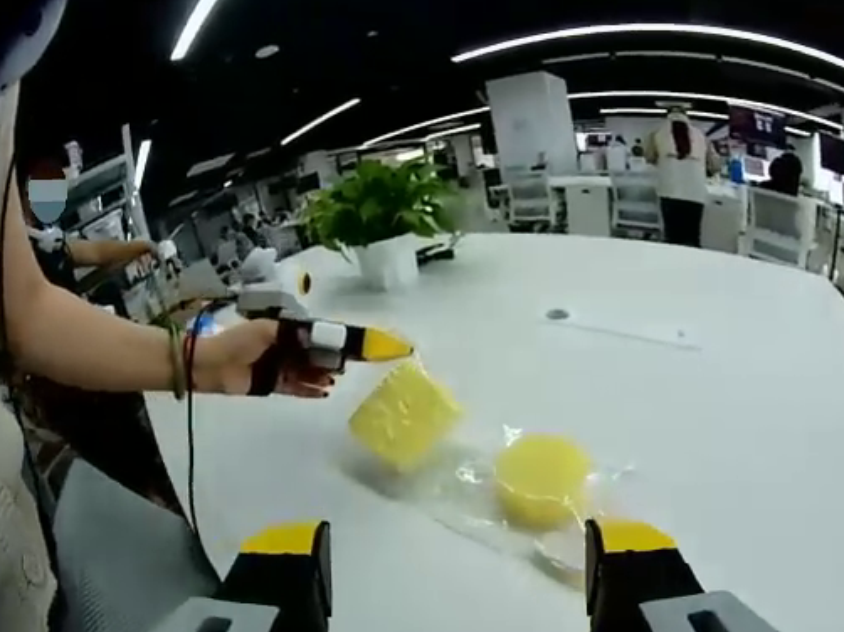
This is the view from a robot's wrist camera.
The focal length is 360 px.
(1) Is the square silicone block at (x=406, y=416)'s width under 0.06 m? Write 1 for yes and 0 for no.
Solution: 0
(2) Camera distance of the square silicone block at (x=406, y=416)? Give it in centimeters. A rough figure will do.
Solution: The square silicone block at (x=406, y=416) sits about 34 cm away.
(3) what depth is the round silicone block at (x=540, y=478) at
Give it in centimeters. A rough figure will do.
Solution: 27 cm or so.
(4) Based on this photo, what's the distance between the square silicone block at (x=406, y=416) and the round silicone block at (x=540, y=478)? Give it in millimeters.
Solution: About 140 mm, straight-line.
